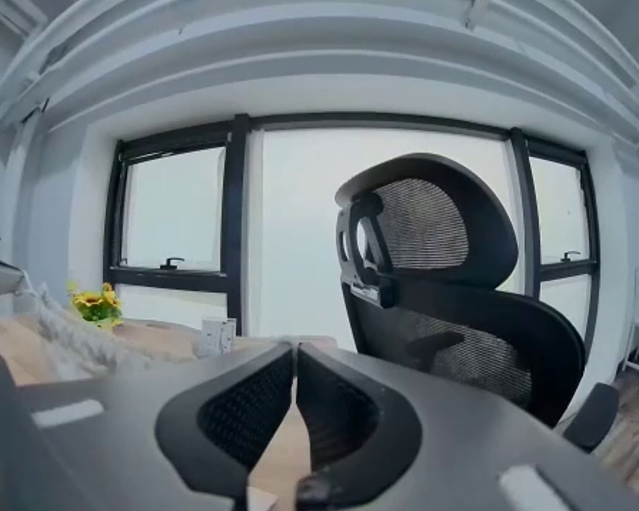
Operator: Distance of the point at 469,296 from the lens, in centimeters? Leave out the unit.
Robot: 19
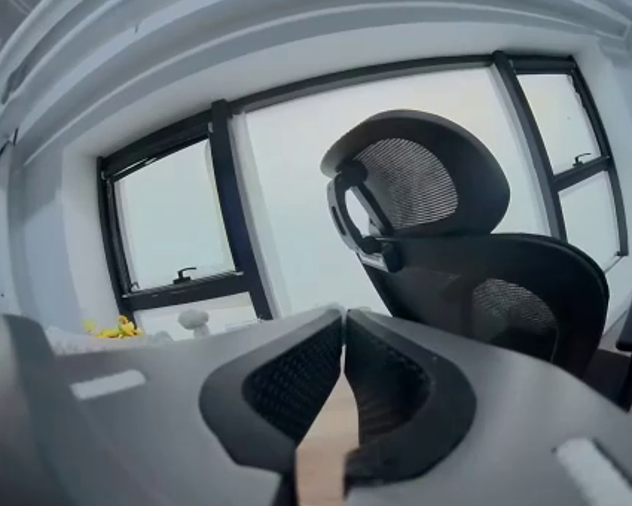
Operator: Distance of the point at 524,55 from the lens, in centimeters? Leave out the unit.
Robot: 69
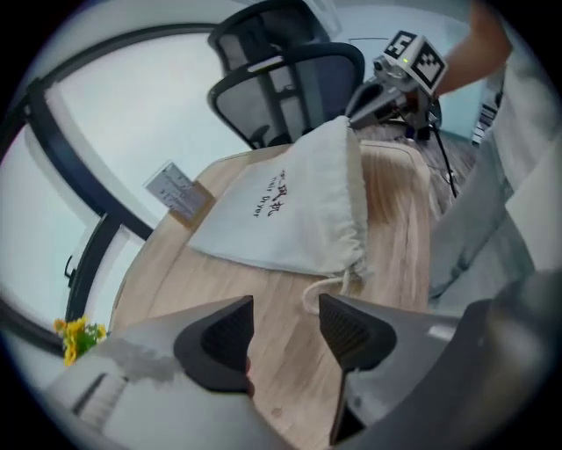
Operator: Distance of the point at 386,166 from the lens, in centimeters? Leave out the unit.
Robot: 20
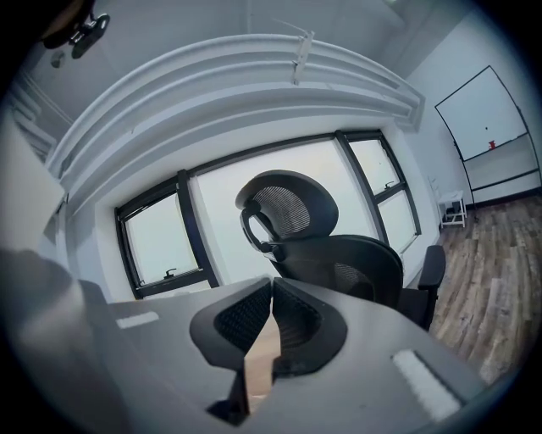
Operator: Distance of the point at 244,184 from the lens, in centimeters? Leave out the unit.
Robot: 108
